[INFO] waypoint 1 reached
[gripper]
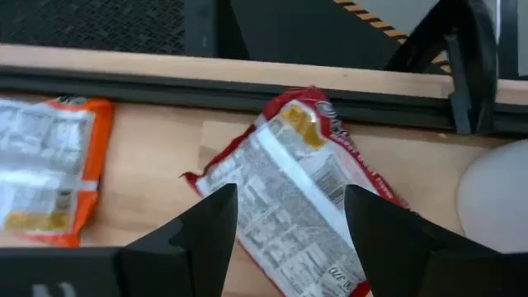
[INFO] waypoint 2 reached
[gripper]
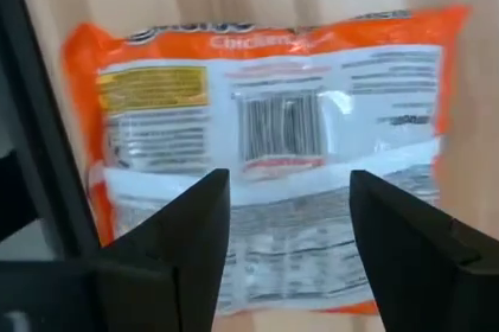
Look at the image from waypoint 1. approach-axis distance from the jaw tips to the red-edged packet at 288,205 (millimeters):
38
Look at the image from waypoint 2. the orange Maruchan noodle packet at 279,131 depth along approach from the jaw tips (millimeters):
30
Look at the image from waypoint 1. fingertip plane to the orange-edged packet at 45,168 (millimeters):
80
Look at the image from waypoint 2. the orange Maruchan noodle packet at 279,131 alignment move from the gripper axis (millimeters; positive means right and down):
(-2, -5)
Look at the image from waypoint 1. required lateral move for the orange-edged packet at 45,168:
left
